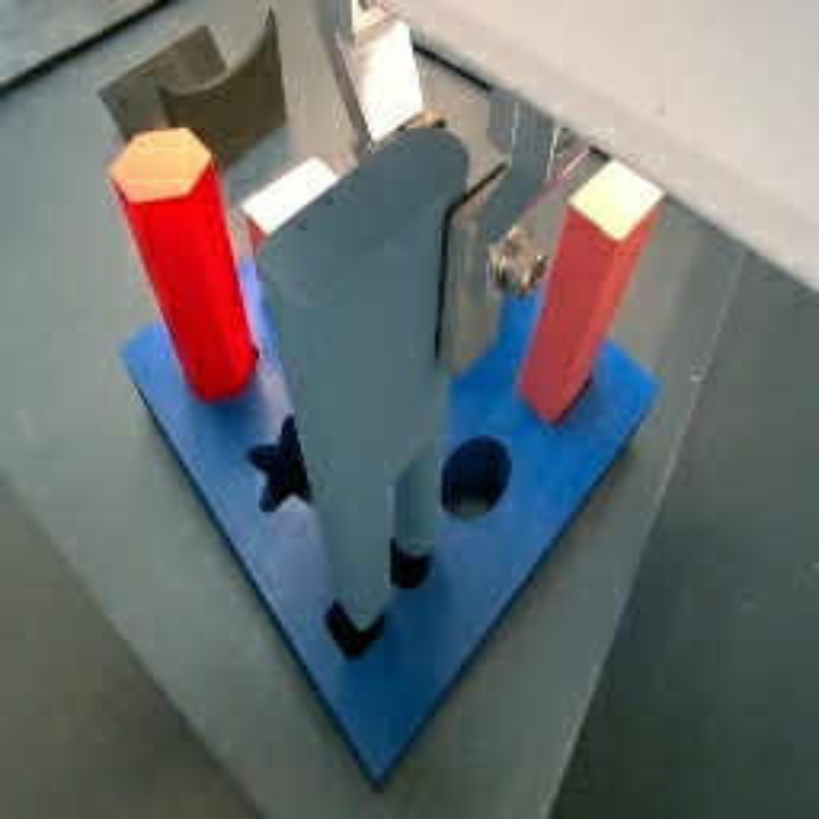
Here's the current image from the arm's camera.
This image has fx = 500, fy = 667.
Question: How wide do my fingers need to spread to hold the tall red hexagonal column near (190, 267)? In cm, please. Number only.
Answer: 3.9

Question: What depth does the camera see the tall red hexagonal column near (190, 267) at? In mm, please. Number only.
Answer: 223

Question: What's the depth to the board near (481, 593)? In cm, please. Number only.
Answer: 23.8

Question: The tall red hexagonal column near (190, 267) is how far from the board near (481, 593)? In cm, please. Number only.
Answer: 17.5

